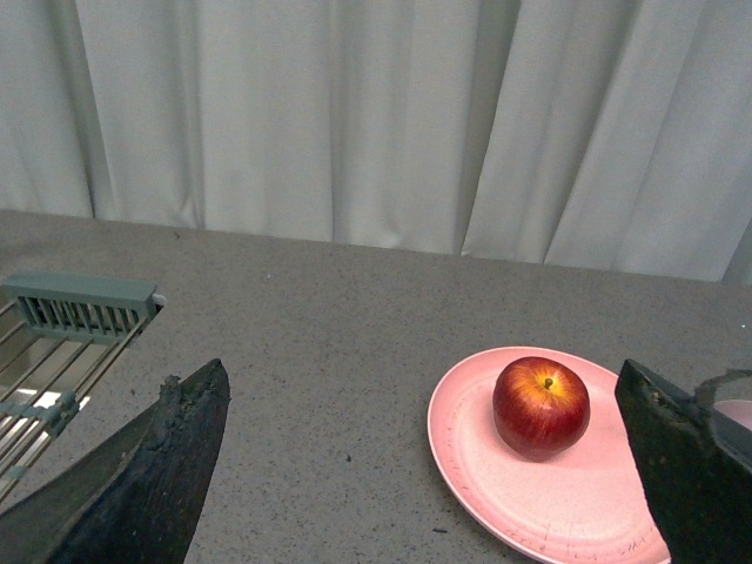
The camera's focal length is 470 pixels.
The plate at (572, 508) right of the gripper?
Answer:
yes
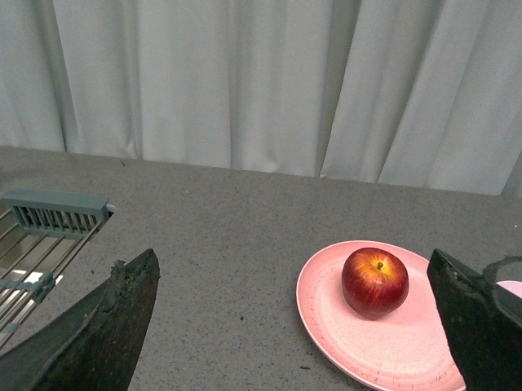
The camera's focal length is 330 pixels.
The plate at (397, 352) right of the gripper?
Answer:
yes
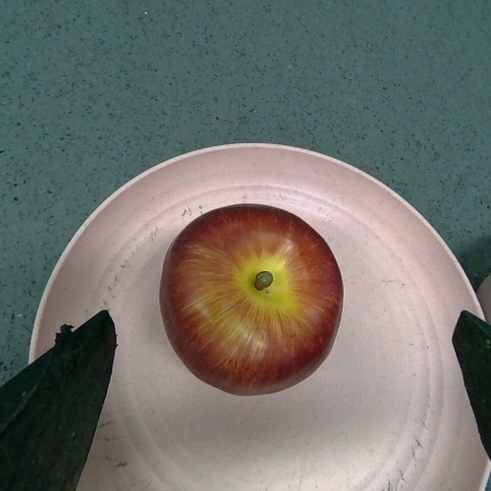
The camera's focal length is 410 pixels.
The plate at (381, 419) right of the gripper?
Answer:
yes
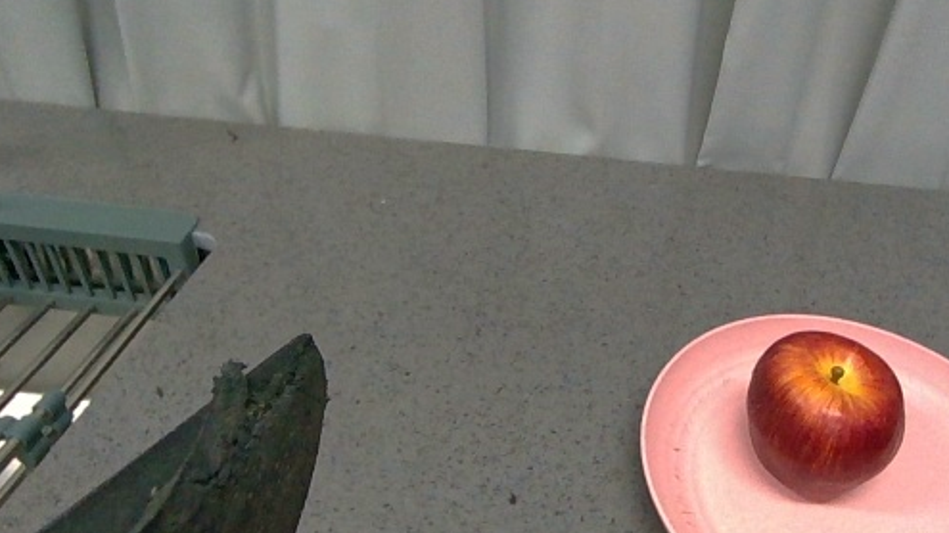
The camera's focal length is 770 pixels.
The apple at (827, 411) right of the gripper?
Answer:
yes
